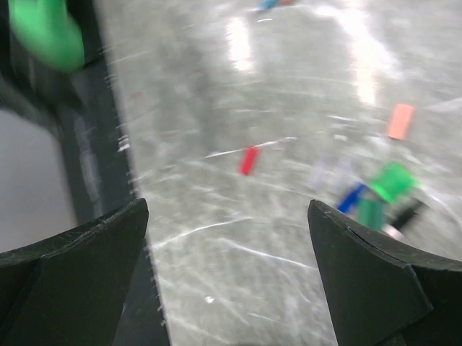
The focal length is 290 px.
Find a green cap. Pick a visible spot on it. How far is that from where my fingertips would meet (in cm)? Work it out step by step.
Where the fingertips would meet: at (226, 206), depth ≈ 14.9 cm
Green cap: at (393, 182), depth ≈ 25.3 cm
Forward = object depth - fingertip depth = 25.3 - 14.9 = 10.4 cm
Right of the fingertips ≈ 14.6 cm
Down from the fingertips ≈ -0.9 cm
Total distance = sqrt(forward^2 + right^2 + down^2) = sqrt(10.4^2 + 14.6^2 + (-0.9)^2) = 17.9 cm
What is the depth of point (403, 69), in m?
0.252
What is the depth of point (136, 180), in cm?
36.8
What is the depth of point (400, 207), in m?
0.263
